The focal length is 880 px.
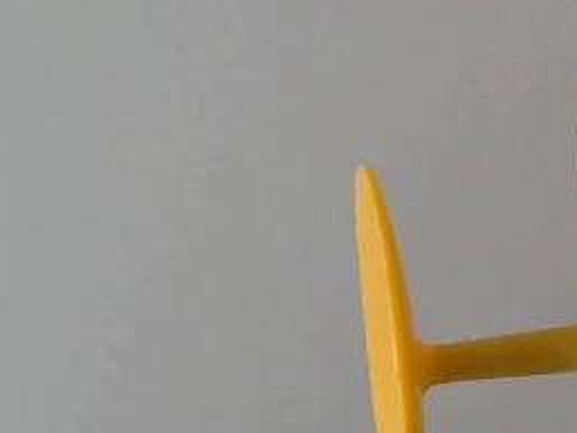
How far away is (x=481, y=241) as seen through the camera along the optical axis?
1.375 feet

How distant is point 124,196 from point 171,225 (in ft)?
0.075

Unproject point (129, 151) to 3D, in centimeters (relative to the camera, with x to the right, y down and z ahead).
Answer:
(-6.5, -2.6, 39.6)

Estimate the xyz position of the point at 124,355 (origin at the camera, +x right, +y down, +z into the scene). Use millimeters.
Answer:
(-74, 65, 423)

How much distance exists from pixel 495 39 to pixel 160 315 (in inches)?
7.75

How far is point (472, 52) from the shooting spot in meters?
0.392

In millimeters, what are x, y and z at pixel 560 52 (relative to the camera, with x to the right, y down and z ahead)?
(124, -75, 394)

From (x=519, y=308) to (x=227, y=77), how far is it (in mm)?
179

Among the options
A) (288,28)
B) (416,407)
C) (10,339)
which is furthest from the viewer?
(10,339)

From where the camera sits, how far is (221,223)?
408mm

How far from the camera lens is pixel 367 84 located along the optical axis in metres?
0.393

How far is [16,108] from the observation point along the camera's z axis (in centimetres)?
38.8

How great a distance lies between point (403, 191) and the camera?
1.341 ft

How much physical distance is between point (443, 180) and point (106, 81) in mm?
150

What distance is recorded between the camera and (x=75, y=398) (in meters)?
0.428

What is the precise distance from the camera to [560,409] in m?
0.452

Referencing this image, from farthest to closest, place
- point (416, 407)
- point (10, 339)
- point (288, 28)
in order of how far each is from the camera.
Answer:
point (10, 339) > point (288, 28) > point (416, 407)

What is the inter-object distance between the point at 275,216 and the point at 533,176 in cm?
12.3

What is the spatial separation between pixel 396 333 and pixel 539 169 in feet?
0.948

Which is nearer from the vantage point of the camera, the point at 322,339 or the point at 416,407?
the point at 416,407

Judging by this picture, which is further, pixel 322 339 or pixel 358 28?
pixel 322 339

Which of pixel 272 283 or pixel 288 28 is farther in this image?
pixel 272 283

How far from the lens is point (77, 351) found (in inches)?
16.59
